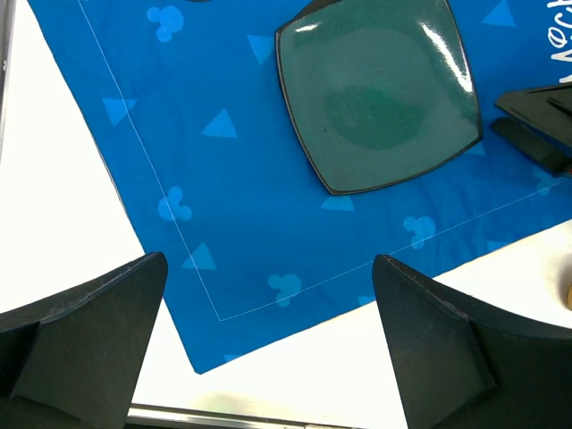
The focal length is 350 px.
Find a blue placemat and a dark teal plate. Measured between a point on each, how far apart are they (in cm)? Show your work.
Blue placemat: pixel (172, 79), depth ≈ 34.0 cm
Dark teal plate: pixel (376, 80), depth ≈ 34.4 cm
Difference in the image plane ≈ 20.1 cm
Depth difference = 34.4 - 34.0 = 0.4 cm
Total distance = sqrt(difference in the image plane^2 + depth difference^2) = sqrt(20.1^2 + 0.4^2) = 20.1 cm
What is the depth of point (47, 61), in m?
0.334
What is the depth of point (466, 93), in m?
0.345
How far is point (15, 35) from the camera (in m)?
0.331
